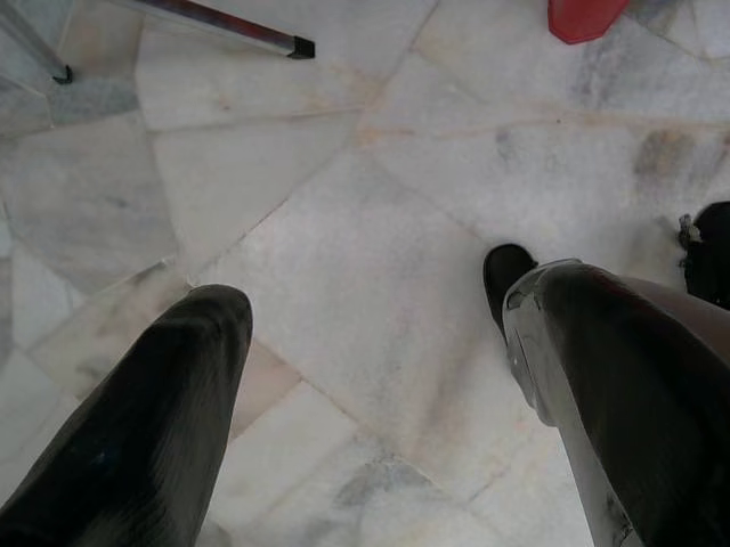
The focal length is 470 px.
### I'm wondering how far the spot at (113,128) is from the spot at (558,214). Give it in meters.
~0.669 m

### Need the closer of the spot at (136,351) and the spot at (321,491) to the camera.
The spot at (136,351)

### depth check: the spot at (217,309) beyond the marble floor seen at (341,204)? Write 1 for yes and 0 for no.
0

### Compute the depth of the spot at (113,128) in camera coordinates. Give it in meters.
~0.717 m

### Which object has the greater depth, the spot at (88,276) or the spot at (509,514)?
The spot at (88,276)

